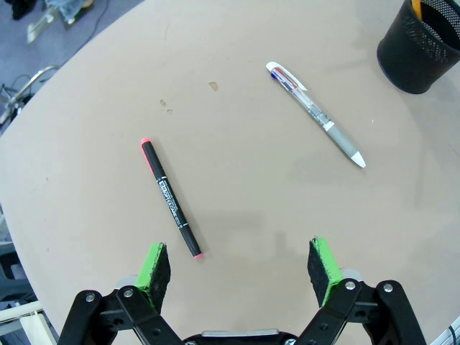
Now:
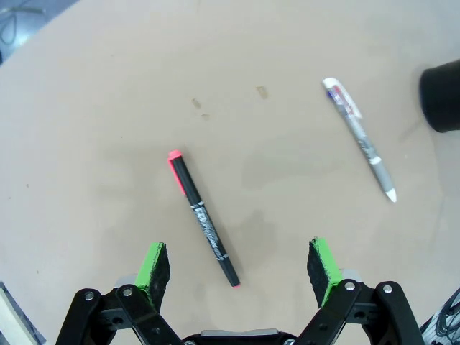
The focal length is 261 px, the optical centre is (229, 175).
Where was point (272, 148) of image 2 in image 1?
[223, 127]
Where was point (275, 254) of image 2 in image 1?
[235, 226]
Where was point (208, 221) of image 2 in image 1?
[169, 192]
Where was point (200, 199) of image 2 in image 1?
[164, 174]
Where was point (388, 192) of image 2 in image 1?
[353, 157]
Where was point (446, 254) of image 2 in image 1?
[459, 232]
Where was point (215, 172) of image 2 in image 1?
[177, 152]
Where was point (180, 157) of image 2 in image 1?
[149, 142]
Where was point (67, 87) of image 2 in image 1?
[77, 104]
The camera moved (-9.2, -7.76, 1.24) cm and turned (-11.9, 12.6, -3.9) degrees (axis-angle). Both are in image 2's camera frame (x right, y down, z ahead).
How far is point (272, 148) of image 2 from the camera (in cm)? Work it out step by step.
Same point in image 1: (223, 127)
Lens distortion: small
Corrected for the turn = (223, 127) rotated by (11.9, -12.6, 3.9) degrees = (167, 63)
Parallax in x = 167 − 272 = -105 px
Pixels from centre = 167 − 229 = -62 px
Depth = (focal length × move right − pixels from centre × move ahead) ÷ parallax = (261 × (-9.2) − (-62) × 1.24) ÷ (-105) = (-2401.2 − (-76.88)) ÷ (-105) = -2324.32 ÷ (-105) = 22.1 cm
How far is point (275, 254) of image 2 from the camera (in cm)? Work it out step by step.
Same point in image 1: (235, 226)
Lens distortion: small
Corrected for the turn = (235, 226) rotated by (11.9, -12.6, 3.9) degrees = (176, 170)
Parallax in x = 176 − 275 = -99 px
Pixels from centre = 176 − 229 = -53 px
Depth = (focal length × move right − pixels from centre × move ahead) ÷ parallax = (261 × (-9.2) − (-53) × 1.24) ÷ (-99) = (-2401.2 − (-65.72)) ÷ (-99) = -2335.48 ÷ (-99) = 23.6 cm
